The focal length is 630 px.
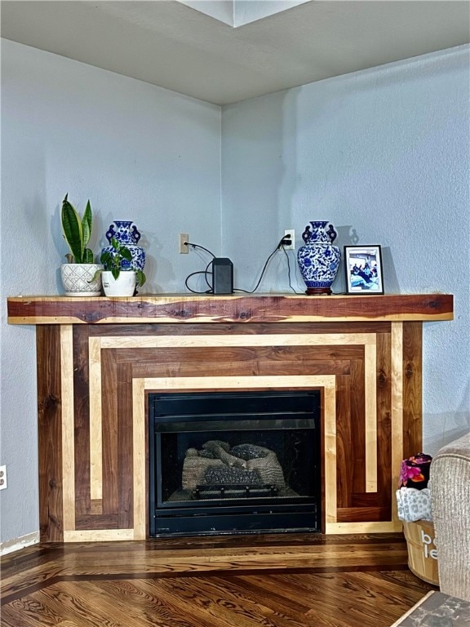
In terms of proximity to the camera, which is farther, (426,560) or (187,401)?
(187,401)

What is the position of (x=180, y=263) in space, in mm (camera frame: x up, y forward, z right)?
(255, 3191, -276)

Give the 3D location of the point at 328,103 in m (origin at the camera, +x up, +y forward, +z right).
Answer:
(0.98, 2.94, 0.44)

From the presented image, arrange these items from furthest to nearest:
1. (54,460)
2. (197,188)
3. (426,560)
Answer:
(197,188)
(54,460)
(426,560)

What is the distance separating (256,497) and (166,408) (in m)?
0.54

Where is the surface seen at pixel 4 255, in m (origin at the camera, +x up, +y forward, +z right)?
(0.23, 2.46, -0.90)

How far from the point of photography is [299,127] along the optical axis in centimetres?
306

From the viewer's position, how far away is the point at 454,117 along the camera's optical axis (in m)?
2.55

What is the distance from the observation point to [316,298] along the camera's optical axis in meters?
2.52

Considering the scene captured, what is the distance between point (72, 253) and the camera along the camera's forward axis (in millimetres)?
2596

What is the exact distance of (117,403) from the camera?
102 inches

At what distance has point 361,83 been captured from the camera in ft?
9.30

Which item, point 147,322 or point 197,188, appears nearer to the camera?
point 147,322

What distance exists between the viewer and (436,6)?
217 cm

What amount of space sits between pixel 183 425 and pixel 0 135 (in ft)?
4.46

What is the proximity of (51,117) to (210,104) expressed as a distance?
0.98 m

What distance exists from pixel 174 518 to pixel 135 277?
1.01 m

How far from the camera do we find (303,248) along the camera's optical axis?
9.05 ft

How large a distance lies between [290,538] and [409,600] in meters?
0.63

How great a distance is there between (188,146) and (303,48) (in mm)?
856

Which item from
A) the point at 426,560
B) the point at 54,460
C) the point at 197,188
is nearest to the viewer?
the point at 426,560

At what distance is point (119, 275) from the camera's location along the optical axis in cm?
250
